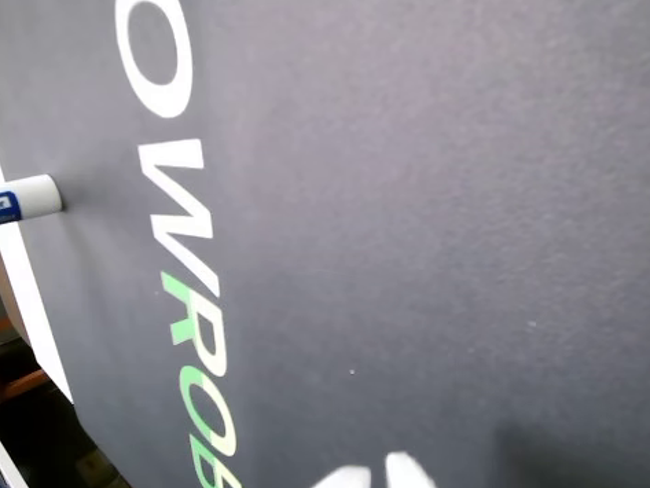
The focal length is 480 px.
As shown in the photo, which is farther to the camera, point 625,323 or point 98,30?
point 98,30

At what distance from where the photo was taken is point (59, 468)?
6.767 feet

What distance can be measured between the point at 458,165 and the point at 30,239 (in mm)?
297

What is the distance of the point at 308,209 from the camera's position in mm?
112

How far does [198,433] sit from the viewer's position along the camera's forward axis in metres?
0.208

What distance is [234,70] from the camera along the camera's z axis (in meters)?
0.115

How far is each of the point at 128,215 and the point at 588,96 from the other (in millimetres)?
165

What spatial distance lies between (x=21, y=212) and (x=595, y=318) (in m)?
0.236

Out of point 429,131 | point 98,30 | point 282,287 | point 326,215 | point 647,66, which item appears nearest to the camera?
point 647,66

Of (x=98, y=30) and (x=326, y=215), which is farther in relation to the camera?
(x=98, y=30)

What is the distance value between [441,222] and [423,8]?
0.035 meters

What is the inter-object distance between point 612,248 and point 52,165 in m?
0.235

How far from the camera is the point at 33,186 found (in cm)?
22.8

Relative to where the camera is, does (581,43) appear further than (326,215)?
No

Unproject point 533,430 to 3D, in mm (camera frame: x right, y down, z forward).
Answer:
(39, 35, 86)

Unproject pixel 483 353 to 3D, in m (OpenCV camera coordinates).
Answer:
(0.030, 0.021, 0.089)

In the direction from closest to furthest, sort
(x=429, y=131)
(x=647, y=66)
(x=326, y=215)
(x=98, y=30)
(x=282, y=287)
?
(x=647, y=66) → (x=429, y=131) → (x=326, y=215) → (x=282, y=287) → (x=98, y=30)

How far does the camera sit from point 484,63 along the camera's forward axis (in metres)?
0.072

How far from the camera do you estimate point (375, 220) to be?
0.321 feet

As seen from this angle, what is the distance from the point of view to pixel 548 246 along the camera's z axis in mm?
74

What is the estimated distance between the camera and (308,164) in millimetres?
107

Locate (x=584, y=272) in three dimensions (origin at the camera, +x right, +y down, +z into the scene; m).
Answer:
(0.040, 0.004, 0.071)

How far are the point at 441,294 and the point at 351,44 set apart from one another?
0.050 m
